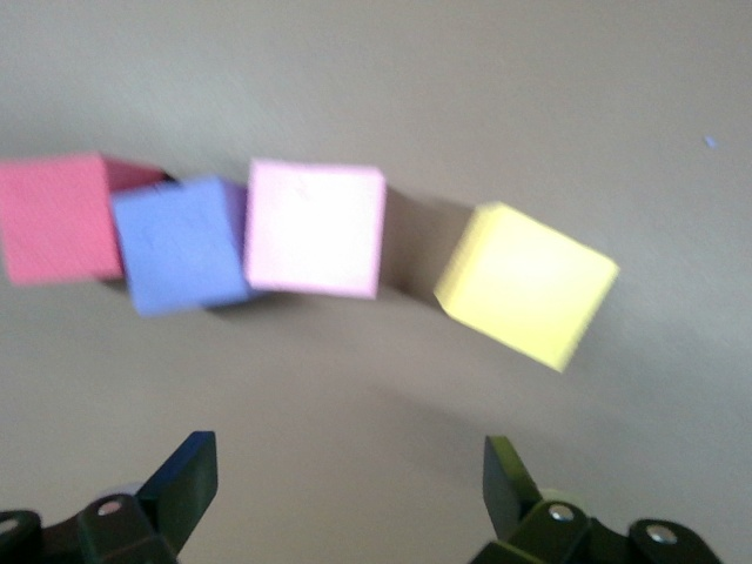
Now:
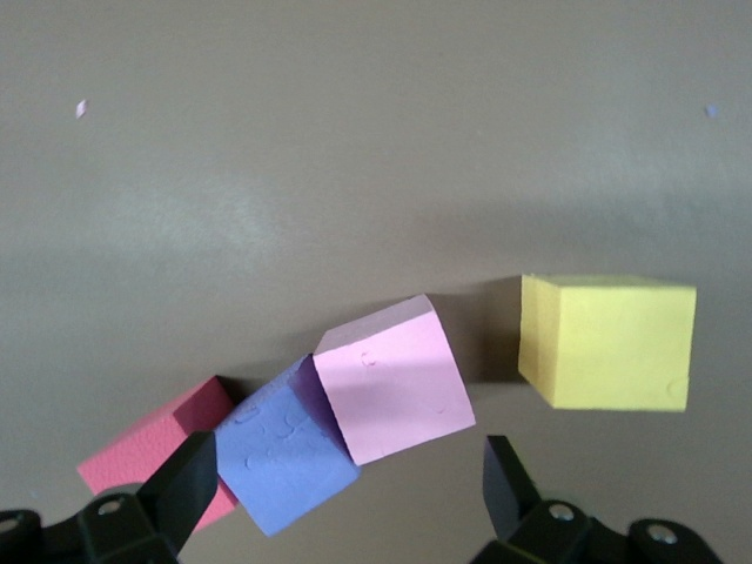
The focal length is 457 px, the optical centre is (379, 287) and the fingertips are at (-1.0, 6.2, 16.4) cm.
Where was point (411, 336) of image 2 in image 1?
[351, 189]
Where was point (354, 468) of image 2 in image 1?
[243, 282]
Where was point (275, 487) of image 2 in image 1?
[164, 262]
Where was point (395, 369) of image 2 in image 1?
[324, 212]
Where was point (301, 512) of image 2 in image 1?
[177, 300]
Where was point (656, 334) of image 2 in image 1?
[565, 287]
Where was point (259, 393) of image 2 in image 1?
[190, 177]
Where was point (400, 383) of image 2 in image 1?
[321, 226]
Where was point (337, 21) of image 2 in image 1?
out of view
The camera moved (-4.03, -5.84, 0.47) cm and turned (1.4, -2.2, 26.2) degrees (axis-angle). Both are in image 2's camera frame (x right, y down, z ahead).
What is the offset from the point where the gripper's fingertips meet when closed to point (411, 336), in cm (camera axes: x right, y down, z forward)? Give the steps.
Same point in image 1: (351, 189)
Lens distortion: small
Without the rotation = (351, 189) rotated by (-1.4, 2.2, -26.2) degrees = (331, 219)
Shift in y = 219 - 336 = -117 px
Pixels from centre = 219 - 287 = -68 px
Depth = (focal length * move down - pixels from centre * move ahead) / shift = (457 * (-5.84) - (-68) * 0.47) / (-117) = (-2668.88 - (-31.96)) / (-117) = -2636.92 / (-117) = 22.5 cm
Right of the camera = (x - centre x) * depth / focal length = (411 - 379) * 22.5 / 457 = 1.6 cm
Down from the camera = (y - centre y) * depth / focal length = (336 - 287) * 22.5 / 457 = 2.4 cm
Offset = (right, down, depth) - fingertips = (1.6, 2.4, 22.5) - (-1.0, 6.2, 16.4) = (2.6, -3.8, 6.1) cm
Between the fingers? no
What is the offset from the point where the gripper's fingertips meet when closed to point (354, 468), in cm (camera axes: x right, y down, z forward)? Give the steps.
Same point in image 1: (243, 282)
Lens distortion: small
Without the rotation = (243, 282) rotated by (-1.4, 2.2, -26.2) degrees = (275, 349)
Shift in y = 349 - 468 = -119 px
Pixels from centre = 349 - 287 = 62 px
Depth = (focal length * move down - pixels from centre * move ahead) / shift = (457 * (-5.84) - 62 * 0.47) / (-119) = (-2668.88 - 29.14) / (-119) = -2698.02 / (-119) = 22.7 cm
Right of the camera = (x - centre x) * depth / focal length = (354 - 379) * 22.7 / 457 = -1.2 cm
Down from the camera = (y - centre y) * depth / focal length = (468 - 287) * 22.7 / 457 = 9.0 cm
Offset = (right, down, depth) - fingertips = (-1.2, 9.0, 22.7) - (-1.0, 6.2, 16.4) = (-0.2, 2.8, 6.3) cm
Between the fingers? no
